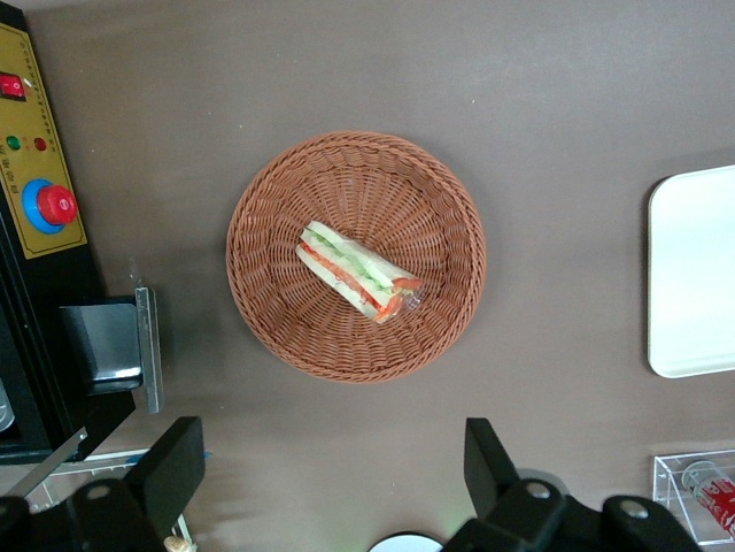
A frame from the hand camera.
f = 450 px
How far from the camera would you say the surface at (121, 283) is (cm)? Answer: Approx. 57.7 centimetres.
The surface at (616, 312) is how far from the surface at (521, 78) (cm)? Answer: Approx. 31.2 centimetres.
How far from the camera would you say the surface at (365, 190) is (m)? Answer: Approx. 0.518 metres.
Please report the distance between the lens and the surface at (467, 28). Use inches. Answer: Approx. 18.8 inches.
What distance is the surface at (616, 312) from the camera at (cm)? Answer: Approx. 56.9 centimetres.
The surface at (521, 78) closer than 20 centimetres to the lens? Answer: Nope.
